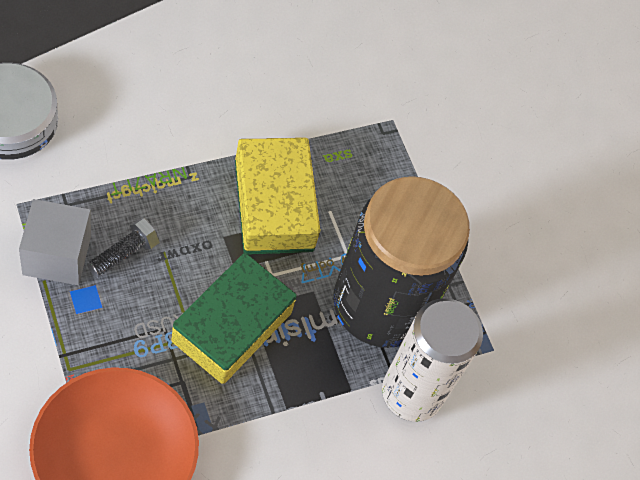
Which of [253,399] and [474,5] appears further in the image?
[474,5]

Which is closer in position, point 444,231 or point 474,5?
point 444,231

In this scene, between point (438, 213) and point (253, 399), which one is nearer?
point (438, 213)

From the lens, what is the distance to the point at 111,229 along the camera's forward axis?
1082 mm

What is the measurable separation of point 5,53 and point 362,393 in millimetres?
760

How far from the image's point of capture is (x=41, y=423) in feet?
3.18

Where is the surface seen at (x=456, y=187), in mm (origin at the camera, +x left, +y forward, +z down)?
(-126, 1154, -48)

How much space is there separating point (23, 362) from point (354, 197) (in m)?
0.33

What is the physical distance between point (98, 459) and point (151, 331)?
0.12m

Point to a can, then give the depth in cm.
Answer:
(431, 359), 92.7 cm

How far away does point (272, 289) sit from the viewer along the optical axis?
103.8 centimetres

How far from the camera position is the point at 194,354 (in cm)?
102.3

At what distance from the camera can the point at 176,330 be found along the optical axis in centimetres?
101.3

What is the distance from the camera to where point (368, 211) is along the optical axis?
954 mm

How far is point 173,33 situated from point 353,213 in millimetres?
250

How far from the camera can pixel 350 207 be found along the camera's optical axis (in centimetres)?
112.7

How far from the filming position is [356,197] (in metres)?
1.13

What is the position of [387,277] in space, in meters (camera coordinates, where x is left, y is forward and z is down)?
(-0.051, 0.955, 0.029)
